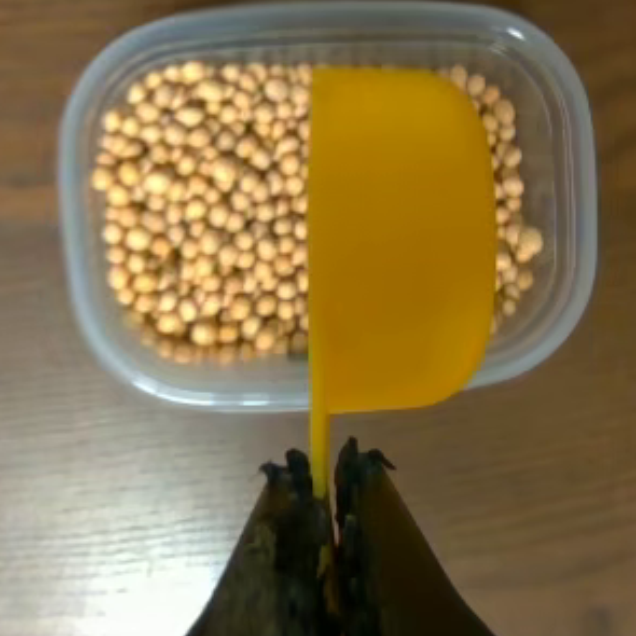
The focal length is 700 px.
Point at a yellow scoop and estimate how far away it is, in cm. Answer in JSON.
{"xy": [402, 180], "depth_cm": 9.9}
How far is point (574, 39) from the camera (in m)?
0.284
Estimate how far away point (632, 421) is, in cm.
30.0
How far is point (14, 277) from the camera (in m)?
0.273
